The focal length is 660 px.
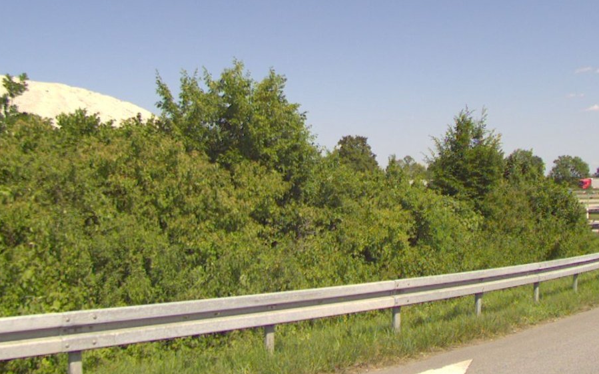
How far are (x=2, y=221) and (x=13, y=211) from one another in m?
0.26

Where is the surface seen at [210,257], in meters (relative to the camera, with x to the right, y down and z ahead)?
(-1.40, 1.07, 10.34)

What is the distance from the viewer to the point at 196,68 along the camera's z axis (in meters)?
13.4

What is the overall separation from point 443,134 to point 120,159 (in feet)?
36.6

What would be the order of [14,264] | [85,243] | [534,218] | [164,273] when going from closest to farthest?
[14,264], [164,273], [85,243], [534,218]

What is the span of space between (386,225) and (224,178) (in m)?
3.82

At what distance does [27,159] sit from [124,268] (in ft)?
8.06

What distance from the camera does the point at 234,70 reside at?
1209 cm

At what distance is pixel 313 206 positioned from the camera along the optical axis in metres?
13.4

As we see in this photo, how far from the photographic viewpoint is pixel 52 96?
3037 centimetres

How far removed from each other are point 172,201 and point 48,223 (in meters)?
2.11

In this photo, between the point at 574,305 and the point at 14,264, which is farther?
the point at 574,305

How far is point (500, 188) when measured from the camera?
19.7 meters

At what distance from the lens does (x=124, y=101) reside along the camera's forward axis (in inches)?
1425

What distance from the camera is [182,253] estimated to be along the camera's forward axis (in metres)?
10.8

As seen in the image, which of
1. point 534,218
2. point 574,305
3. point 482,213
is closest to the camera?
point 574,305

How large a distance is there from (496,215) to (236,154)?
30.9 feet

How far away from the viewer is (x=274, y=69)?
12.8 m

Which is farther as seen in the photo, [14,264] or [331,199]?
[331,199]

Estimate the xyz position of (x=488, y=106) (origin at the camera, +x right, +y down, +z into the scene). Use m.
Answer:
(5.63, -2.31, 19.76)

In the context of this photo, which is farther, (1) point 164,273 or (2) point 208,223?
(2) point 208,223

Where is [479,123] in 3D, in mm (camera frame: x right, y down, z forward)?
(5465, -1852, 20105)

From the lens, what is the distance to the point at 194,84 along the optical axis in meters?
13.1
